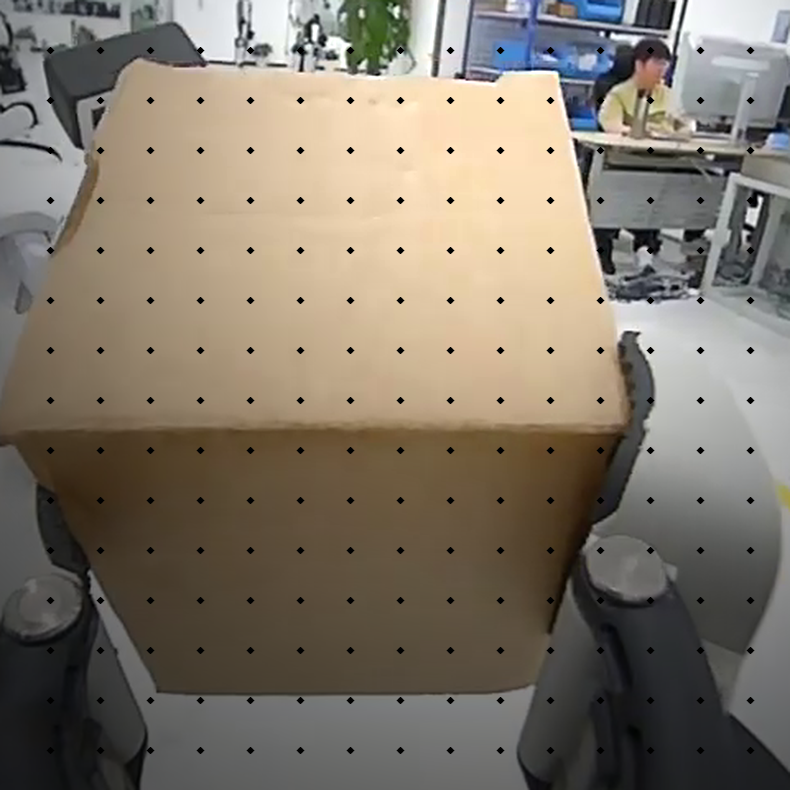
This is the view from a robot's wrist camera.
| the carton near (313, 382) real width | 0.08 metres |
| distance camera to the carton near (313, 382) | 0.10 metres |
